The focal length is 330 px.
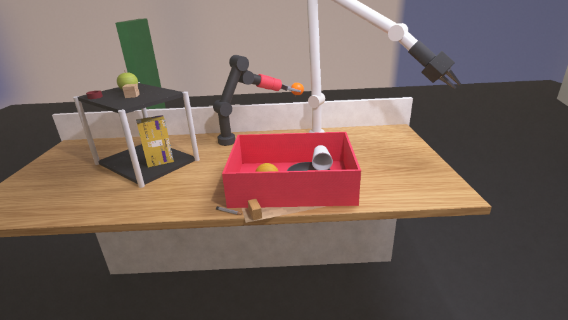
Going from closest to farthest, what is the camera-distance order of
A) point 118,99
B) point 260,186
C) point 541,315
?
point 260,186 → point 118,99 → point 541,315

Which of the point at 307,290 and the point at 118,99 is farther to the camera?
the point at 307,290

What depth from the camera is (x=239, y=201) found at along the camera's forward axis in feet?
3.281

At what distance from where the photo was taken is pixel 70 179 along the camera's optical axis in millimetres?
1222

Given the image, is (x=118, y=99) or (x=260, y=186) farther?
(x=118, y=99)

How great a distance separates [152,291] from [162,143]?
102.8 centimetres

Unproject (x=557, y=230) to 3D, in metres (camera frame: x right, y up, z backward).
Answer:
(1.782, -0.456, -2.156)

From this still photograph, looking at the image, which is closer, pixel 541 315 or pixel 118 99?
pixel 118 99

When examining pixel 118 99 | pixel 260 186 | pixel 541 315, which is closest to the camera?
pixel 260 186

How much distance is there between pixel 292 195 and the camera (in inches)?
38.83

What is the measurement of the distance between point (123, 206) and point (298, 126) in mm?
844

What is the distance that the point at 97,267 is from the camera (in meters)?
2.022

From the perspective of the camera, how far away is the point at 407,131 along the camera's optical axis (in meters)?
1.500

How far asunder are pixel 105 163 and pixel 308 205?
2.758 ft

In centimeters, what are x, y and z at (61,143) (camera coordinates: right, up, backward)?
(-104.2, 7.9, -154.9)

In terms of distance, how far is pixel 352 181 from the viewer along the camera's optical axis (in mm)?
960

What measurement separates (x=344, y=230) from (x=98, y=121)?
137.1 centimetres

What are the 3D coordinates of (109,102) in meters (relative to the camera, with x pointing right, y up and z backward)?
(-0.592, 0.194, -1.122)

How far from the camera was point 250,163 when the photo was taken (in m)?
1.272

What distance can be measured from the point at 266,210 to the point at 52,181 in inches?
32.48

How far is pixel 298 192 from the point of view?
0.980 meters

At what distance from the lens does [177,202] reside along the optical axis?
1.054m

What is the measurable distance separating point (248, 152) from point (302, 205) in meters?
0.355
